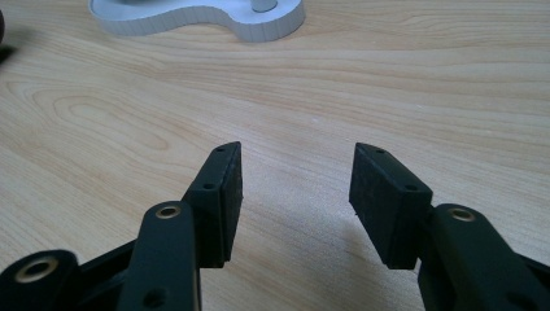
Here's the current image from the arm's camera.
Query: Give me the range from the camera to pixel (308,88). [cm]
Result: approx. 17.2 cm
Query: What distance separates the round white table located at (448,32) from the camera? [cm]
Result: no round white table visible
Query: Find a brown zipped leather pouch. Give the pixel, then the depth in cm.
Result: brown zipped leather pouch not visible
